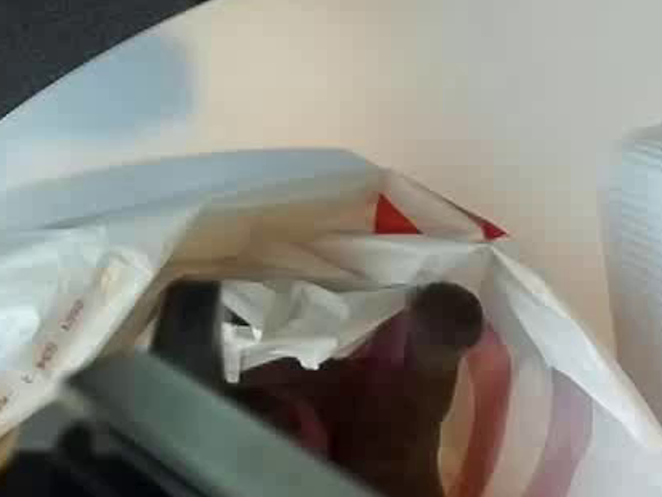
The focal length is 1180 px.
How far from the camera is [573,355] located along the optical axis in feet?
1.71

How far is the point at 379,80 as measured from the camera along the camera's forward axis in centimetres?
58.0

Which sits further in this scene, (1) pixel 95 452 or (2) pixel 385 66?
(2) pixel 385 66

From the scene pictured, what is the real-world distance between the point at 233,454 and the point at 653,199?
50.2 centimetres

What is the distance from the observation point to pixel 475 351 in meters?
0.57

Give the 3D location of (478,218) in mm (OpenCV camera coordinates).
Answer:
(73, -15, 585)

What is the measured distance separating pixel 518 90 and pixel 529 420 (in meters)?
0.16

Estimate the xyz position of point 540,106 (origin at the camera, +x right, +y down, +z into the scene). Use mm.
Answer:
(107, -73, 599)

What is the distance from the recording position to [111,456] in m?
0.11

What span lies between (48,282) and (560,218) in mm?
281

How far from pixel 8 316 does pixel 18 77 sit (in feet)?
3.00

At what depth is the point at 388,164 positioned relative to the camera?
59.1 centimetres

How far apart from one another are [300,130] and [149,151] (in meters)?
0.07

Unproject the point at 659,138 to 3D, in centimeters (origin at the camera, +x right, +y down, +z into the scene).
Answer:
(16.6, -5.6, 59.2)

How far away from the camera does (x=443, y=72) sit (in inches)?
23.03

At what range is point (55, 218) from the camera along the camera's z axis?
56.4 cm

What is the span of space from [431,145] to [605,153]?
93 mm

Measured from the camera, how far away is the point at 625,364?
0.64 m

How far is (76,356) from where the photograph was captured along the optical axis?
1.489 ft
